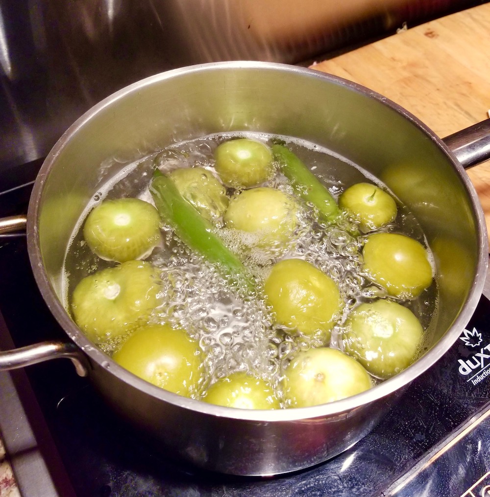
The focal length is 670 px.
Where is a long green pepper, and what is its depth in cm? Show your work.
Location: (194, 228)
Edge pixels: (152, 180), (250, 287)
Size in pixels = sqrt((250 - 152)^2 + (287 - 180)^2) = 145 px
True size: about 9.3 cm
Distance from the camera = focal length * true size / size in pixels = 670 * 9.3 / 145 = 43.0 cm
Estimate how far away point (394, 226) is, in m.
0.448
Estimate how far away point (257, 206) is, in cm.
42.7
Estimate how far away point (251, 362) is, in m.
0.377
